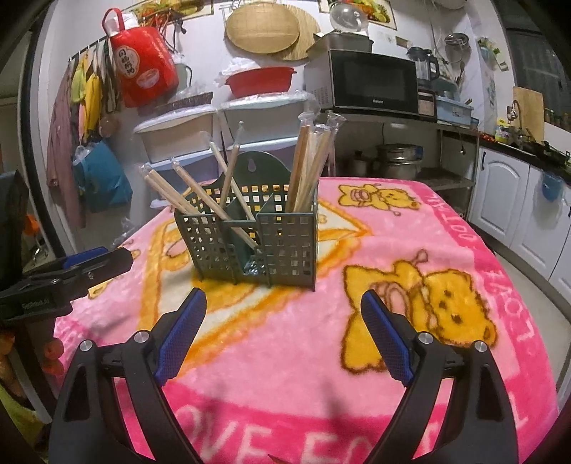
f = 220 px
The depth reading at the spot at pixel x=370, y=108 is 72.2 cm.
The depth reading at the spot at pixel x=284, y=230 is 23.6 cm.
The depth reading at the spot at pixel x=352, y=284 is 27.0 cm.
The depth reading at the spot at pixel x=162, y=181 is 22.8 cm.
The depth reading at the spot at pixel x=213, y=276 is 30.3 cm.
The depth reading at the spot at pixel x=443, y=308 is 20.4 cm.
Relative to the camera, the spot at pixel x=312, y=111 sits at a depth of 76.6 cm.
